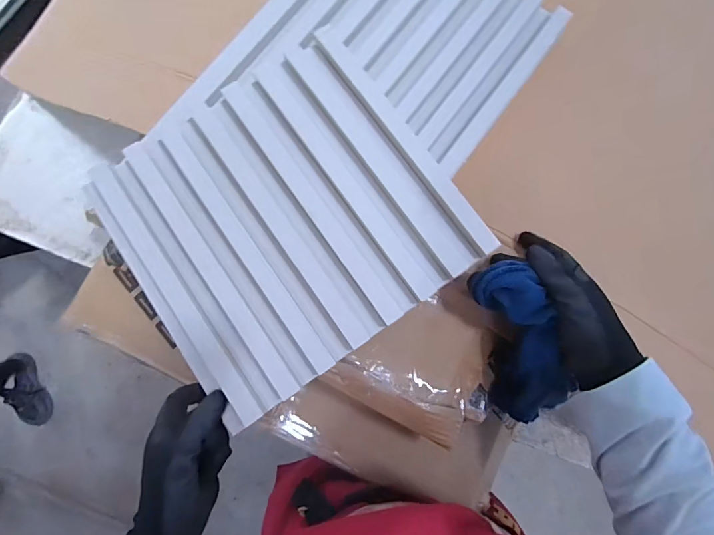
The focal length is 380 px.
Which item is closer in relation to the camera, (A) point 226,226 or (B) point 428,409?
(A) point 226,226

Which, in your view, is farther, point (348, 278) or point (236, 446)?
point (236, 446)

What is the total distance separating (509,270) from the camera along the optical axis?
13.77 inches

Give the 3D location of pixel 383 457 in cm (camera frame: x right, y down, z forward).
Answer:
(3.3, 23.6, 47.4)

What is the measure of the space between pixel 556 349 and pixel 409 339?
0.14 meters

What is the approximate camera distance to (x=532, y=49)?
0.42 meters

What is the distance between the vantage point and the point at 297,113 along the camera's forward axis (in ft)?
1.25

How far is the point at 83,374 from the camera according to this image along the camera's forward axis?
1.30 metres

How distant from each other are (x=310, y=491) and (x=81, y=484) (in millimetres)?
1232

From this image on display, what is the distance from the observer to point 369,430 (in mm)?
480

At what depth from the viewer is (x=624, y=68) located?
645 millimetres

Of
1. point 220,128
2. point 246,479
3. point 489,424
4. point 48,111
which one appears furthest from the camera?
point 246,479

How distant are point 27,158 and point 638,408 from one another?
2.905 ft

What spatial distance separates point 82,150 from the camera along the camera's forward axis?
2.073ft

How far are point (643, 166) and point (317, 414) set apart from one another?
685 millimetres

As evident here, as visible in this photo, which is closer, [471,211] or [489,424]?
[471,211]

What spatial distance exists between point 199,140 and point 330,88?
0.14 metres

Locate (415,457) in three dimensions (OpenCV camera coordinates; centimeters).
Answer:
(7.2, 23.1, 46.6)

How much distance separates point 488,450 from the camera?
0.47m

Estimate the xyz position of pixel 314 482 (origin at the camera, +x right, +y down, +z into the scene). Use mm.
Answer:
(-52, 265, 470)

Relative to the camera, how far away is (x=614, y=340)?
12.76 inches

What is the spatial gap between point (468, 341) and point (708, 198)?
512 mm

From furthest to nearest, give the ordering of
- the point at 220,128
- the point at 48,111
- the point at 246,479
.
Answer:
the point at 246,479
the point at 48,111
the point at 220,128
